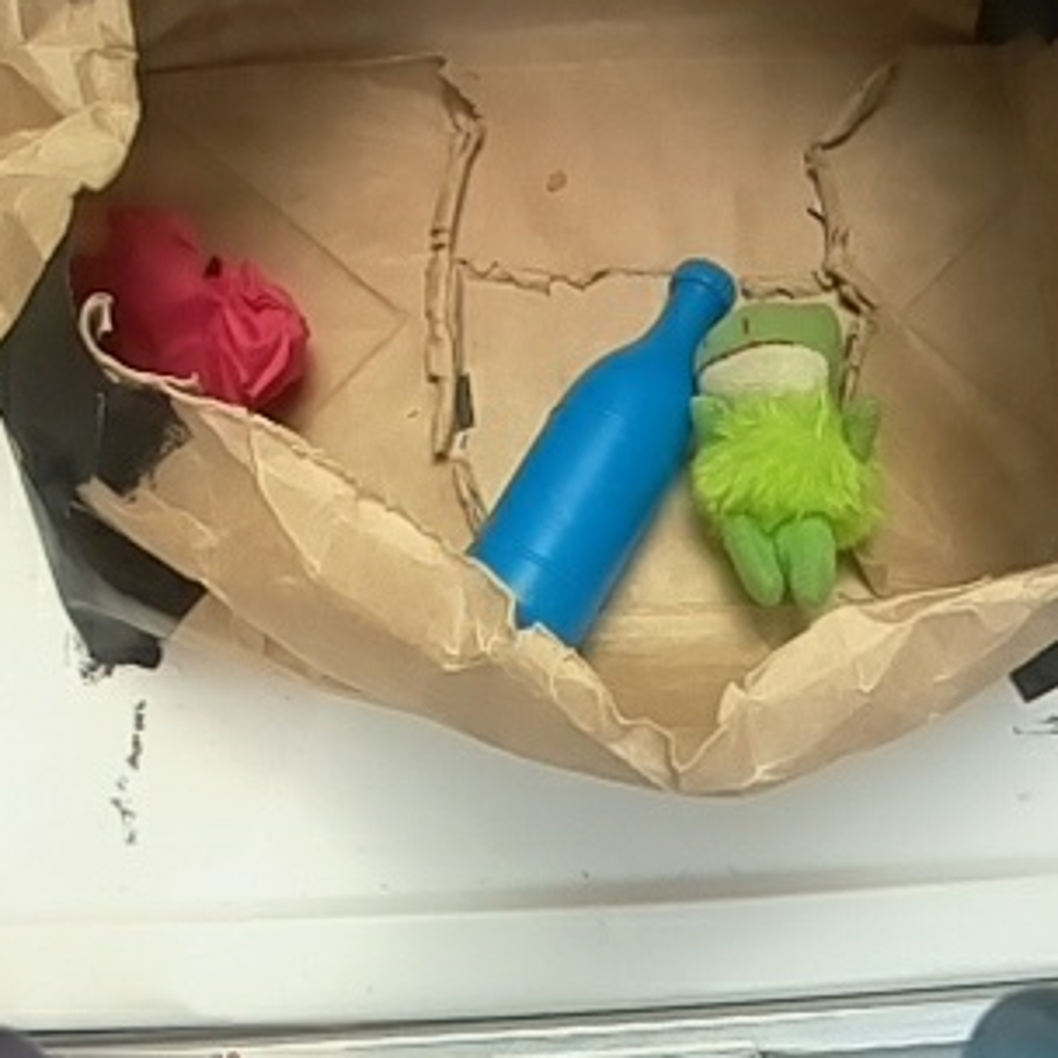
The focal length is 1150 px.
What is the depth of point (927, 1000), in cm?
28.2
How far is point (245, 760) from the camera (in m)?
0.293
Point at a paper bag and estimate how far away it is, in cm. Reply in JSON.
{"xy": [464, 85], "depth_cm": 31.0}
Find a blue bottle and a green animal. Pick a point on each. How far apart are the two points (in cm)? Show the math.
Blue bottle: at (575, 516), depth ≈ 27.2 cm
Green animal: at (784, 450), depth ≈ 26.6 cm
Difference across the image ≈ 5.0 cm
Depth difference = 27.2 - 26.6 = 0.6 cm
Distance = √(difference across the image² + depth difference²) = √(5.0² + 0.6²) = 5.0 cm
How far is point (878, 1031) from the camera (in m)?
0.281
